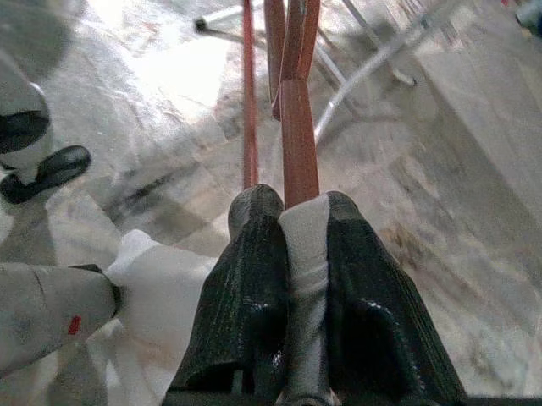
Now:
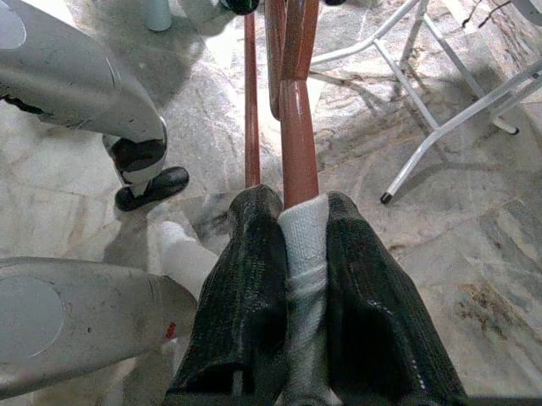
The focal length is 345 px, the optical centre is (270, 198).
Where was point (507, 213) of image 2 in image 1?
[413, 159]
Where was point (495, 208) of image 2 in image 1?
[403, 155]
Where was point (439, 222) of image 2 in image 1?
[355, 174]
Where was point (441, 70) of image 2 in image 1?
[344, 26]
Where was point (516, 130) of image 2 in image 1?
[414, 82]
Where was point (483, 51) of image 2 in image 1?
[380, 6]
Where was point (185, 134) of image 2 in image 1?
[79, 108]
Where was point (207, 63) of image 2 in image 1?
[92, 24]
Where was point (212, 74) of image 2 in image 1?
[101, 37]
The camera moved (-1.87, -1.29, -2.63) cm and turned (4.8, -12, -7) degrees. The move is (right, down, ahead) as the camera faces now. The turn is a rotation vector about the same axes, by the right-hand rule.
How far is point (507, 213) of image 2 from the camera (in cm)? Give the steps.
In image 1: (413, 159)
Lens distortion: small
With the camera's turn undone = (413, 159) rotated by (-4.8, 12, 7) degrees = (509, 210)
Shift in y = 210 - 213 = -3 px, too small to triangulate
Depth ≈ 104.5 cm
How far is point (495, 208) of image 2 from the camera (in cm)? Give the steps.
In image 1: (403, 155)
Lens distortion: small
With the camera's turn undone = (403, 155) rotated by (-4.8, 12, 7) degrees = (497, 204)
Shift in y = 204 - 208 = -4 px, too small to triangulate
Depth ≈ 104.1 cm
